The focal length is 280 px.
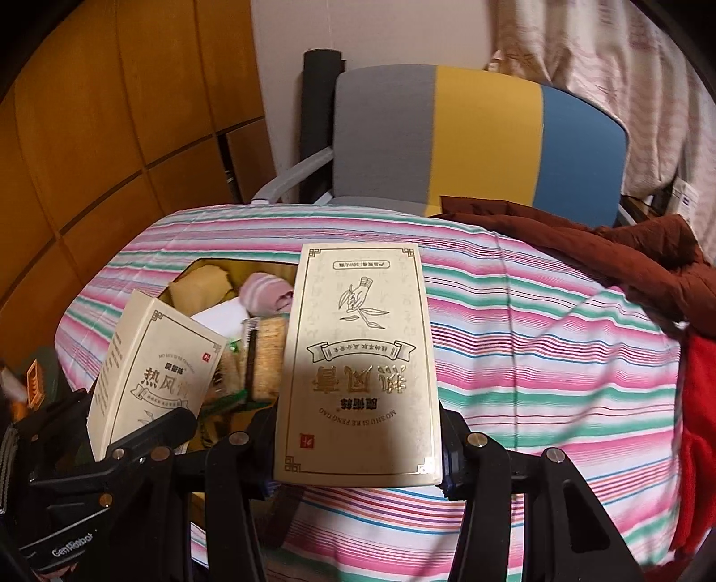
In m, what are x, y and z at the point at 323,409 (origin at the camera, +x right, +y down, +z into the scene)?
(-0.010, 0.030, 0.082)

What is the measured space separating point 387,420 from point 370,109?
3.390 ft

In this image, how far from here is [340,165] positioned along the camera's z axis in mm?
942

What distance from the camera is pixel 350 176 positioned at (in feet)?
3.124

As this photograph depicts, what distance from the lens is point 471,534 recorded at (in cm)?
4.2

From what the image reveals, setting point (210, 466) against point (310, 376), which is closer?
point (210, 466)

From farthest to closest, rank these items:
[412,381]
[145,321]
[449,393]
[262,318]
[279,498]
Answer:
[262,318], [449,393], [279,498], [145,321], [412,381]

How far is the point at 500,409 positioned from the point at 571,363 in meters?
0.122

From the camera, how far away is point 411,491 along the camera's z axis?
18.1 centimetres

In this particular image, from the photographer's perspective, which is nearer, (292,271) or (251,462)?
(251,462)

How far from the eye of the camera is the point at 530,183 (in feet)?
2.360

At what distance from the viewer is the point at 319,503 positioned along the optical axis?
17.7 cm

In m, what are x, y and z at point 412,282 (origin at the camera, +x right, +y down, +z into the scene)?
(0.021, -0.012, 0.105)

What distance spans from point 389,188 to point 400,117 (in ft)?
0.891

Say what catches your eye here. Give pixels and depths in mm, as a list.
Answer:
- container (252, 267): 336 mm

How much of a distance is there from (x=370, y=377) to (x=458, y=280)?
297mm

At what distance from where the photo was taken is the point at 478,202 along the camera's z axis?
52.9cm

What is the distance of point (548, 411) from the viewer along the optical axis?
8.23 inches
